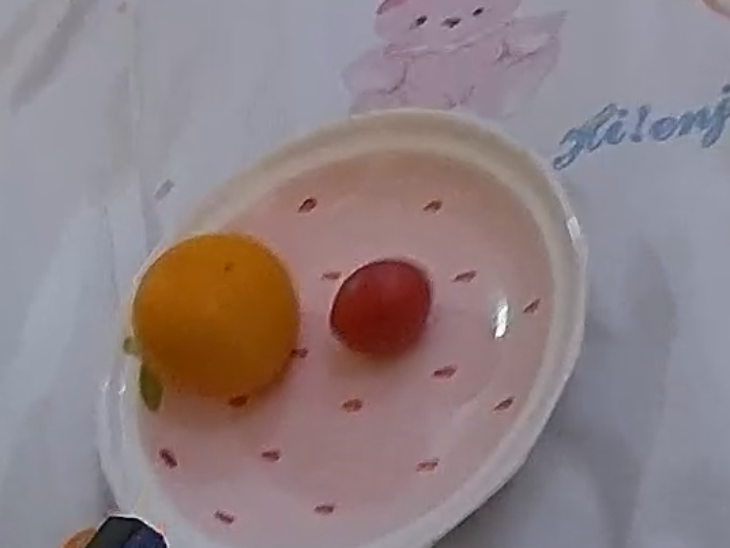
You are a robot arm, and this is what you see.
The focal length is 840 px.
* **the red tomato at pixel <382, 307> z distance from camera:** 29.4 cm
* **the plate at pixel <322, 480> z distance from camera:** 28.9 cm
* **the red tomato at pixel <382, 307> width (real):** 3.3 cm
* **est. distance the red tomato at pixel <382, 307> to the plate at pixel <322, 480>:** 6.5 cm
